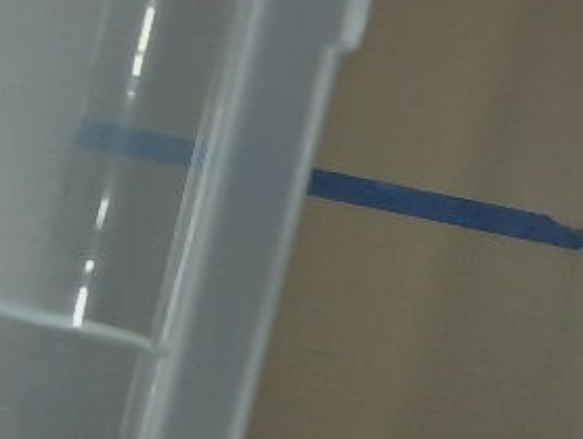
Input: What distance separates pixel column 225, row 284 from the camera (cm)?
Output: 35.0 centimeters
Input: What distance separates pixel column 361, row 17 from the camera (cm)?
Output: 32.9 centimeters
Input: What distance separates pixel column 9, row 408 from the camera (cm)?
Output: 36.0 centimeters
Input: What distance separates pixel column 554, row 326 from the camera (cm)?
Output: 35.3 centimeters
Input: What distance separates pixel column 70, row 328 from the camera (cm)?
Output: 35.4 centimeters
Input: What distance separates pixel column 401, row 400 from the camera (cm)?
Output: 35.9 centimeters
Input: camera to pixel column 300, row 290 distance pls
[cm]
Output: 35.1 centimeters
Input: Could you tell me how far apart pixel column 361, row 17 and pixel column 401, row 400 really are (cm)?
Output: 13.8 centimeters
